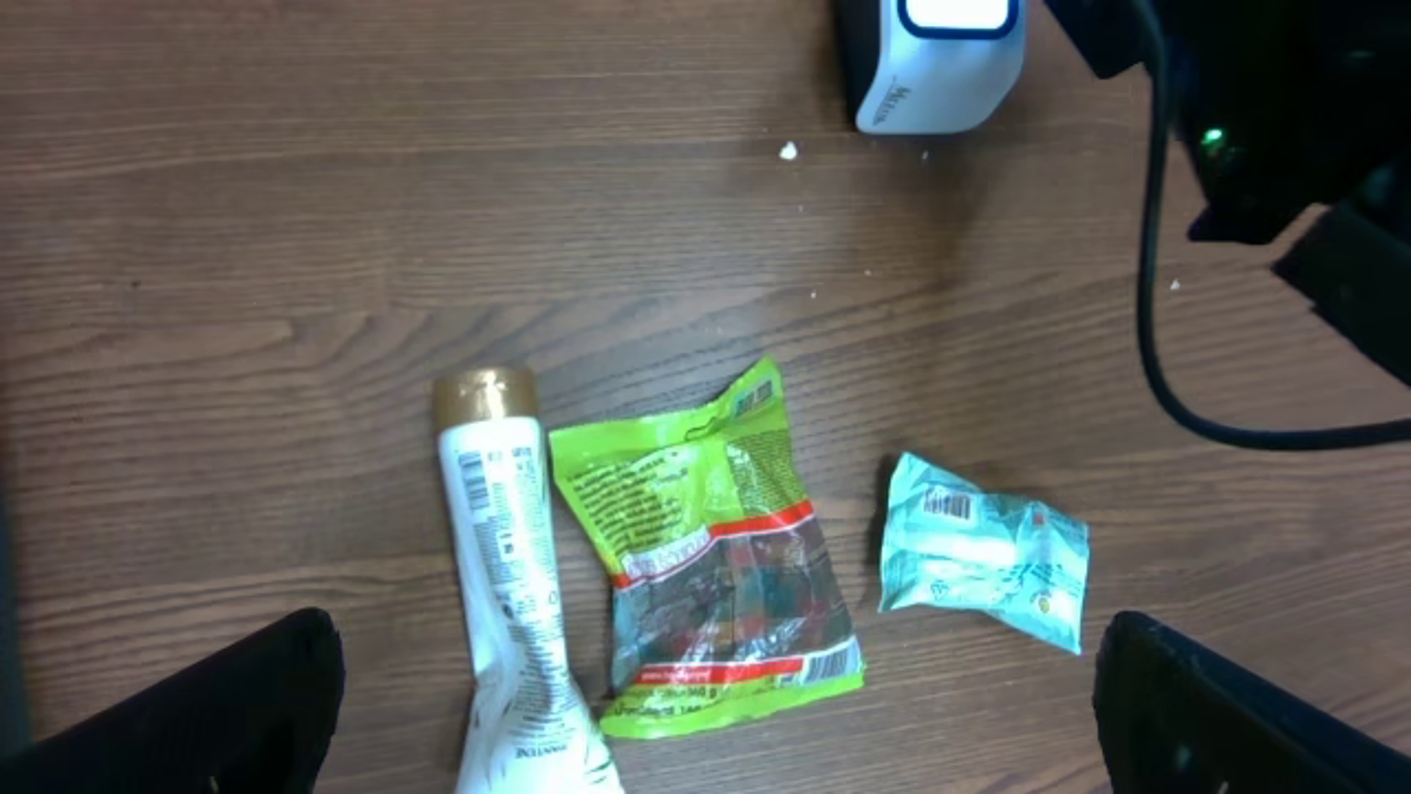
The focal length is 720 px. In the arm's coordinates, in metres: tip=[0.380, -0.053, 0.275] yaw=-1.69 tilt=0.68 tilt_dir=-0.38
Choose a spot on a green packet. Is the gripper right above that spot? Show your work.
Green packet: at (737, 649)
Going straight down, the gripper lands at: (594, 568)
Offset right in the picture: about 0.067 m
Offset up in the picture: about -0.036 m
Picture right, in the arm's axes = (cos(yaw), sin(yaw)) = (cos(-1.69), sin(-1.69)) = (-0.119, -0.993)
Picture up, in the arm's axes = (-sin(yaw), cos(yaw)) = (0.993, -0.119)
Move = offset right * picture right + offset up * picture up = 0.067 * (-0.119, -0.993) + (-0.036) * (0.993, -0.119) = (-0.044, -0.062) m
Target = tip + move = (0.380, -0.053) + (-0.044, -0.062) = (0.336, -0.115) m
Distance to move = sqrt((-0.044)^2 + (-0.062)^2) = 0.076 m
Lined up (within 0.02 m)? 0.076 >= 0.02, so no
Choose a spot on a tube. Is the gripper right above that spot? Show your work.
Tube: at (536, 748)
Going straight down, the gripper lands at: (594, 568)
Offset right in the picture: about -0.024 m
Offset up in the picture: about -0.073 m
Picture right, in the arm's axes = (cos(yaw), sin(yaw)) = (cos(-1.69), sin(-1.69)) = (-0.119, -0.993)
Picture up, in the arm's axes = (-sin(yaw), cos(yaw)) = (0.993, -0.119)
Move = offset right * picture right + offset up * picture up = -0.024 * (-0.119, -0.993) + (-0.073) * (0.993, -0.119) = (-0.070, 0.033) m
Target = tip + move = (0.380, -0.053) + (-0.070, 0.033) = (0.310, -0.020) m
Distance to move = sqrt((-0.070)^2 + 0.033^2) = 0.077 m
Lined up (within 0.02 m)? 0.077 >= 0.02, so no
